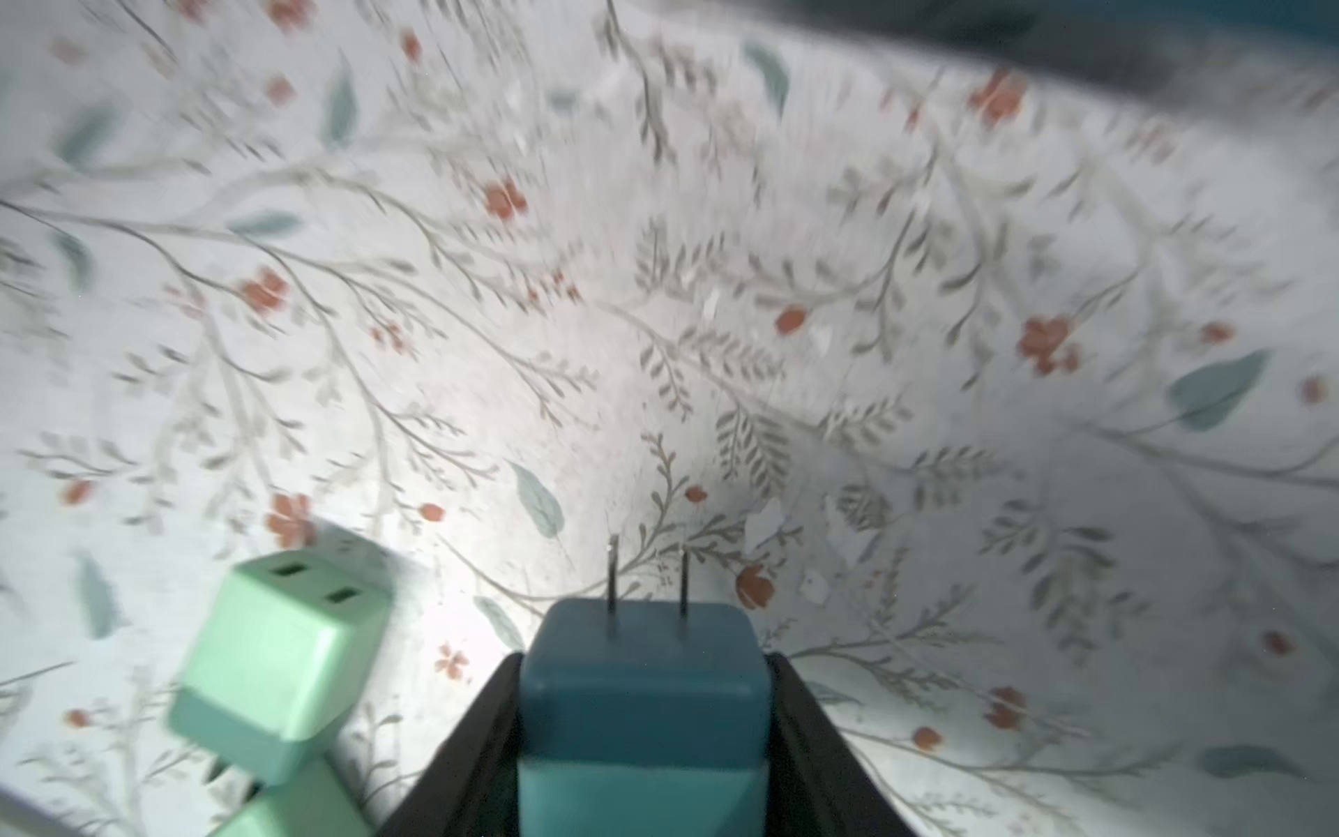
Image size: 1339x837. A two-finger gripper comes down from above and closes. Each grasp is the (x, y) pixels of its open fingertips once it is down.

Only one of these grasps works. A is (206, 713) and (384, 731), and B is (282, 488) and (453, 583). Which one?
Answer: A

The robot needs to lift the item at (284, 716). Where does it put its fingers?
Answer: [[192, 626], [413, 721]]

